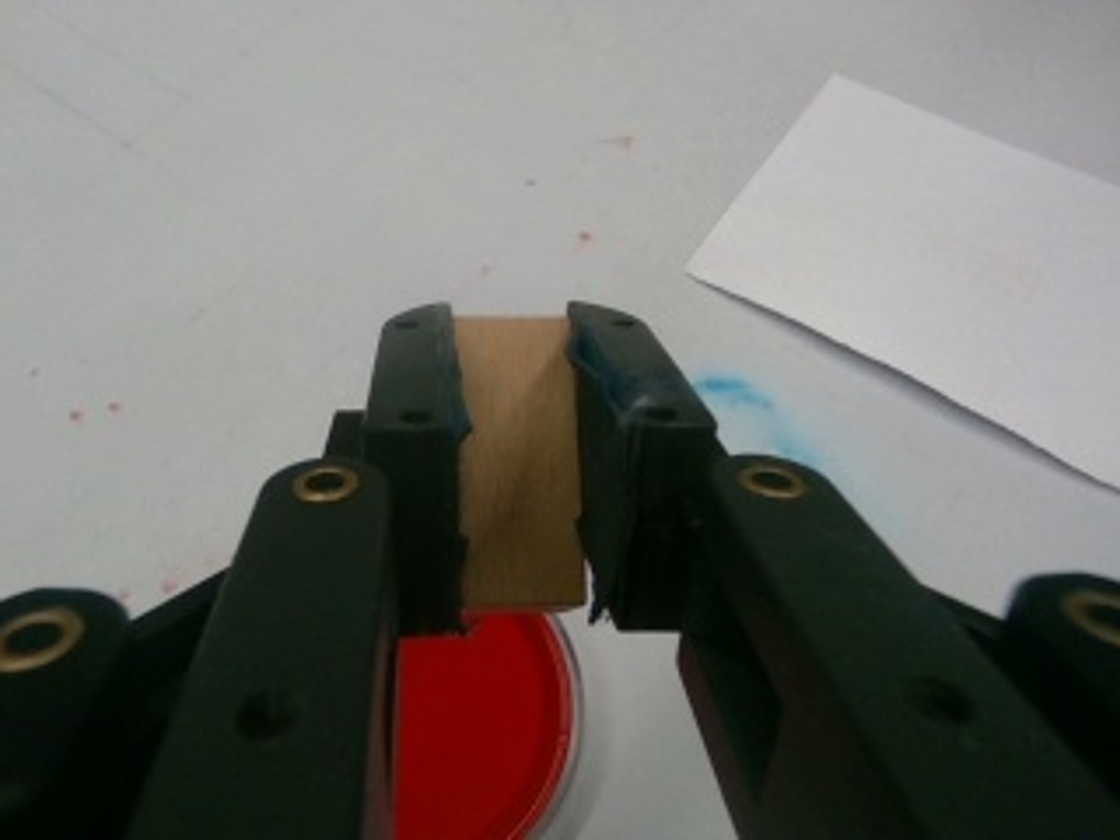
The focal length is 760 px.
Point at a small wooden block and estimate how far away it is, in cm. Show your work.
Location: (516, 453)
Endpoints: (509, 320), (526, 607)
Size in pixels = √((526 - 509)² + (607 - 320)²) = 288 px
Real size ≈ 4.0 cm
Distance from the camera = focal length × real size / size in pixels = 760 × 4.0 / 288 = 10.6 cm
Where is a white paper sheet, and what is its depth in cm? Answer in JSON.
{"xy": [978, 264], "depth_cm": 22.7}
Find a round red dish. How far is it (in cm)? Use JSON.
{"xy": [488, 684], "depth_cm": 17.3}
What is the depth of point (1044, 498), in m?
0.196
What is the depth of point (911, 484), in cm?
20.1
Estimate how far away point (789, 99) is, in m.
0.263
